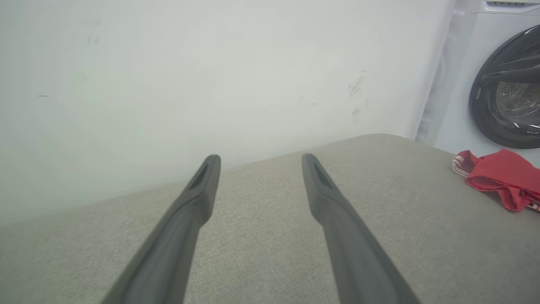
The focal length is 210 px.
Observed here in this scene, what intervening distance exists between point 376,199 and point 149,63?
49.6 centimetres

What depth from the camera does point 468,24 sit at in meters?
0.828

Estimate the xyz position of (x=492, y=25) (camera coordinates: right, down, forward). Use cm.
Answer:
(85.6, -45.7, 74.5)

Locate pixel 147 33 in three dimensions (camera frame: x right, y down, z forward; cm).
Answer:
(-24.5, -21.9, 40.5)

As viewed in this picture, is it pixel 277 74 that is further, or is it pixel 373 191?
pixel 277 74

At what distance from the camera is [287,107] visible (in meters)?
0.628

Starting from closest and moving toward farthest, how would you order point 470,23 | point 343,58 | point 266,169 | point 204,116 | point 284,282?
point 284,282
point 266,169
point 204,116
point 343,58
point 470,23

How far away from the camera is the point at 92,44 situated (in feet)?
1.214

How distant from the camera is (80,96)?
0.388m

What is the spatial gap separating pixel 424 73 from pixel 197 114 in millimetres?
1018

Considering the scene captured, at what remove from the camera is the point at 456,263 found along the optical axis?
218 millimetres

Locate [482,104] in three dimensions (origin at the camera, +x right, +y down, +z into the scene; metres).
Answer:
(0.916, -0.171, 0.859)

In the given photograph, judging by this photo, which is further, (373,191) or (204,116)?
(204,116)

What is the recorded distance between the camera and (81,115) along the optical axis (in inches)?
15.69

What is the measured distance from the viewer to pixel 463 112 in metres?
0.927

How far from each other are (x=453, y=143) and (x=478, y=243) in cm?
98.5

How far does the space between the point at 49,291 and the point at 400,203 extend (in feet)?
1.429

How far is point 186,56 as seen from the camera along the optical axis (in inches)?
17.83

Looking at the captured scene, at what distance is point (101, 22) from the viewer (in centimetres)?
36.5

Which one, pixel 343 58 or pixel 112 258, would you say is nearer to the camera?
pixel 112 258

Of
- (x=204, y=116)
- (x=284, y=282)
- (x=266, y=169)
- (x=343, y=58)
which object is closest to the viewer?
(x=284, y=282)

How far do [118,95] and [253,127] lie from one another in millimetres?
322

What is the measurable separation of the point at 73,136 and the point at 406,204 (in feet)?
2.029
